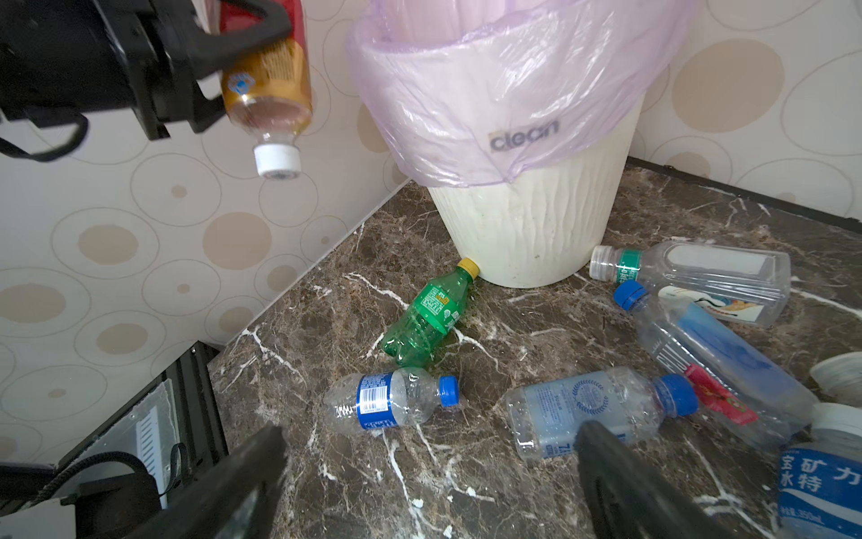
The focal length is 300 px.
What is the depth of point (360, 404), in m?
0.340
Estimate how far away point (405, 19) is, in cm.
33.7
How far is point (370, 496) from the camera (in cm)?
33.6
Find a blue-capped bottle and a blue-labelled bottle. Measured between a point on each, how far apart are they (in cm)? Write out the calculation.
Blue-capped bottle: at (390, 399), depth ≈ 33.2 cm
Blue-labelled bottle: at (615, 397), depth ≈ 26.5 cm
Difference across the image ≈ 20.8 cm
Depth difference = 33.2 - 26.5 = 6.7 cm
Straight-line distance = √(difference across the image² + depth difference²) = √(20.8² + 6.7²) = 21.9 cm
